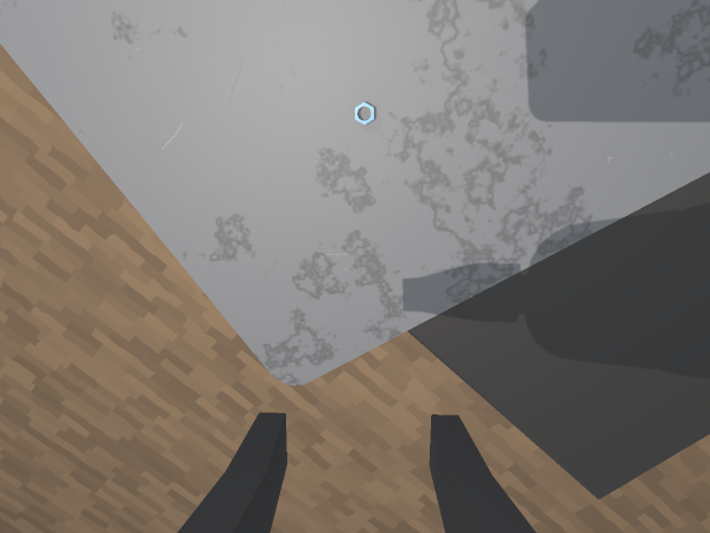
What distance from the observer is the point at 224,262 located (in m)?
0.294

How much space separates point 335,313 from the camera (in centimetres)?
30.1

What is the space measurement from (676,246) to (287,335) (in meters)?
0.226

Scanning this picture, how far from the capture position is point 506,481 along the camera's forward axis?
1.149 metres

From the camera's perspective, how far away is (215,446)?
1.179 metres

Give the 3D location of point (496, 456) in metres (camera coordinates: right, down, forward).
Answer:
(0.324, 0.436, 1.124)

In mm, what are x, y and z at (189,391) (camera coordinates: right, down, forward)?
(-382, 287, 1123)

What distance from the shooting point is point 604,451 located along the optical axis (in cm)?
32.3

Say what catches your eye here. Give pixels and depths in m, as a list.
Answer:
- nut (356, 113): 0.252 m

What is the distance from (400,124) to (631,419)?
235 mm

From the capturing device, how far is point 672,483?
1.114 metres

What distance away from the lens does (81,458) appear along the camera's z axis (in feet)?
4.026

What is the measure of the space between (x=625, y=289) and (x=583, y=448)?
11.5 centimetres

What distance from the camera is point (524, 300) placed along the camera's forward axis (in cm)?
28.9

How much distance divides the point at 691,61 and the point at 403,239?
0.526 feet
